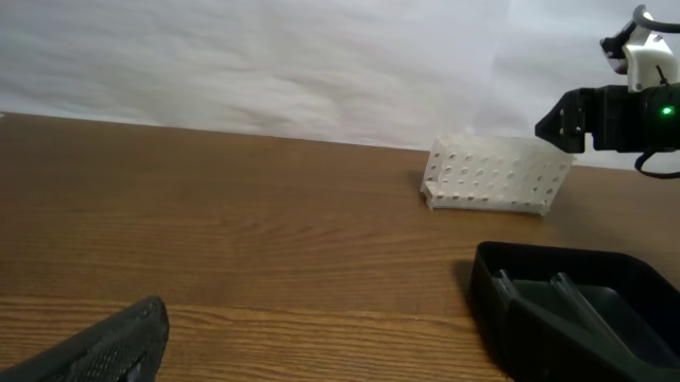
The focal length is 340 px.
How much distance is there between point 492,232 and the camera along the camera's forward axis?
1.453 ft

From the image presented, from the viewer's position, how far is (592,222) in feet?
1.62

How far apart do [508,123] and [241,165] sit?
18.78 inches

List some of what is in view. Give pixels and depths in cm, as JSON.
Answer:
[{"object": "rack", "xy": [496, 174], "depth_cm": 45.7}, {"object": "white backdrop", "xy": [266, 64], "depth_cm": 56.1}]

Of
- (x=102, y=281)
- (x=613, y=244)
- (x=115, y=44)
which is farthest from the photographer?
(x=115, y=44)

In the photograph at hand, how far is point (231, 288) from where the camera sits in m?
0.32

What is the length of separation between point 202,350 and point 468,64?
0.56 metres

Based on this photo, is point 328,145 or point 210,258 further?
point 328,145

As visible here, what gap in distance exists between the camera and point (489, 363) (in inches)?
11.00

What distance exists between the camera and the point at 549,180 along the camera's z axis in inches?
18.22

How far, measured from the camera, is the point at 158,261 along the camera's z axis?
0.33 metres

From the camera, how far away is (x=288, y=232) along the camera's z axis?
39.6 centimetres

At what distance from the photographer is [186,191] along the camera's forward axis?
1.451 ft

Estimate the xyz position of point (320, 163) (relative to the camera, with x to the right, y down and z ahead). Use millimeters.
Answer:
(-22, -45, 549)

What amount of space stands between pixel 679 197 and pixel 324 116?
639 mm

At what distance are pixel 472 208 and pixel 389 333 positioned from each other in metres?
0.26

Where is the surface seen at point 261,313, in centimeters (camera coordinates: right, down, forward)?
(-6.3, 10.5, 29.8)

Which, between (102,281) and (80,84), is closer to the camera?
(102,281)
